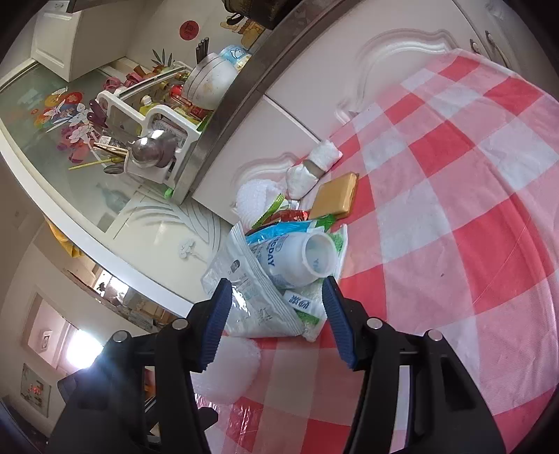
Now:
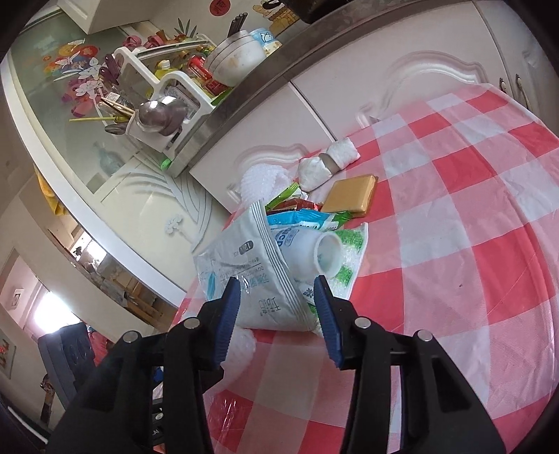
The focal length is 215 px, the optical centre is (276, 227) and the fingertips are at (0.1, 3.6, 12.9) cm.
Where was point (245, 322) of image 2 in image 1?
[247, 332]
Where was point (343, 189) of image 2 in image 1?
[326, 192]
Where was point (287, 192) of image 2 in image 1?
[274, 205]
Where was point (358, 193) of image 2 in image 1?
[340, 194]
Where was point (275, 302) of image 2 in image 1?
[267, 312]
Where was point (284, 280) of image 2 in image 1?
[270, 292]
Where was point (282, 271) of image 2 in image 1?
[267, 284]
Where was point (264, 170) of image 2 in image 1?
[254, 186]
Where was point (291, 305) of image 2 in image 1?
[280, 313]
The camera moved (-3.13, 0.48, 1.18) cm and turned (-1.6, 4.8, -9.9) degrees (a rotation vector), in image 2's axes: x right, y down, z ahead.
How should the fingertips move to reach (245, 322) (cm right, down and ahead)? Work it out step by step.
Same point in image 1: (247, 332)
Lens distortion: too large to triangulate
Depth by eye ≈ 17.4 cm
Right of the camera ≈ -2.7 cm
Down from the camera ≈ 8.3 cm
Offset = (right, down, depth) - fingertips = (-2.7, 8.3, 17.4) - (0.1, 3.6, 12.9) = (-2.8, 4.7, 4.5) cm
Would closing now pinch that exact spot? no
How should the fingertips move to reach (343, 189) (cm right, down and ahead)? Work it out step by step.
Same point in image 1: (326, 192)
Lens distortion: small
Without the rotation = (326, 192) rotated by (1.6, -4.8, 9.9) degrees = (313, 194)
Parallax in x = 313 - 343 = -30 px
Pixels from centre = 313 - 276 = 37 px
Depth = (focal length * move right - pixels from centre * move ahead) / parallax = (215 * (-3.13) - 37 * 1.18) / (-30) = (-672.95 - 43.66) / (-30) = -716.61 / (-30) = 23.9 cm
Right of the camera ≈ 7.8 cm
Down from the camera ≈ -4.5 cm
Offset = (right, down, depth) - fingertips = (7.8, -4.5, 23.9) - (0.1, 3.6, 12.9) = (7.7, -8.1, 11.0) cm
Would closing now pinch that exact spot? no
